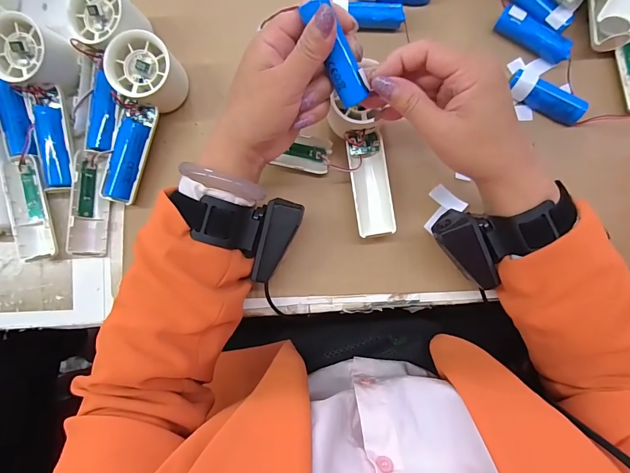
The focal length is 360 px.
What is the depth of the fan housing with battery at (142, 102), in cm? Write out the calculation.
Edge pixels: (134, 29), (132, 204)
Physical span ≈ 16.2 cm
Apparent span = sqrt((134 - 132)^2 + (204 - 29)^2) = 175 px
Depth = focal length * physical span / apparent span = 360 * 16.2 / 175 = 33.3 cm
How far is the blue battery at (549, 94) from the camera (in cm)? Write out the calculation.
Edge pixels: (509, 80), (582, 117)
Physical span ≈ 7.9 cm
Apparent span = sqrt((582 - 509)^2 + (117 - 80)^2) = 82 px
Depth = focal length * physical span / apparent span = 360 * 7.9 / 82 = 34.7 cm
